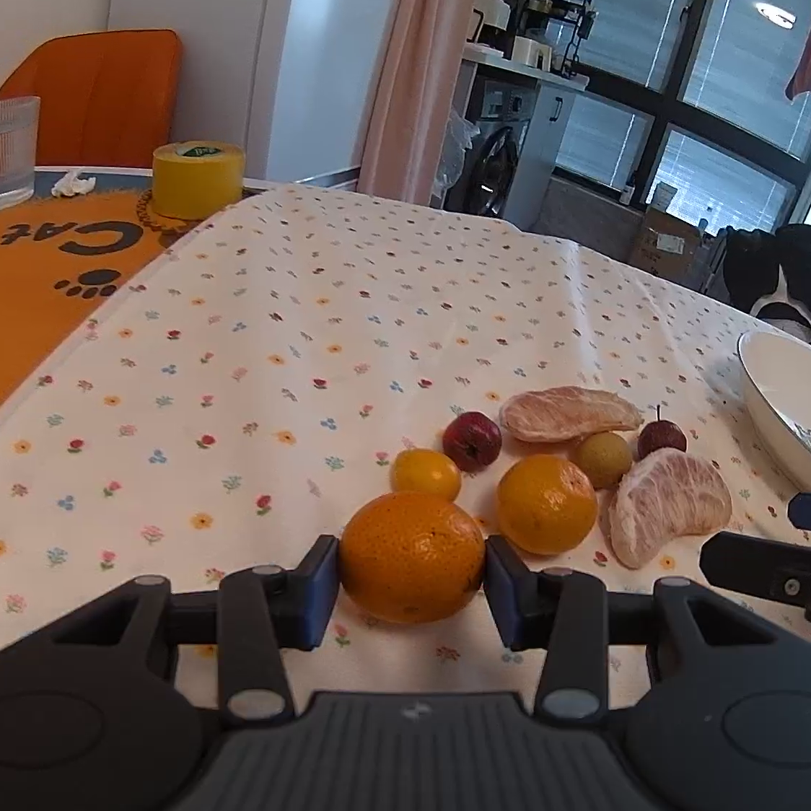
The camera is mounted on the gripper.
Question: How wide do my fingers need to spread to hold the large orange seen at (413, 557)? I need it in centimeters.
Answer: Looks like 3.8 cm.

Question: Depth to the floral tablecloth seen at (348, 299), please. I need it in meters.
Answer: 0.316 m, roughly.

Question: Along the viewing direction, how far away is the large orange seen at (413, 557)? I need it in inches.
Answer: That's 5.2 in.

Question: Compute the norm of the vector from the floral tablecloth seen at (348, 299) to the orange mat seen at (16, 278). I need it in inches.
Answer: Close to 9.1 in.

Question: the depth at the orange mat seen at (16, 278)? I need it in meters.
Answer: Depth: 0.279 m.

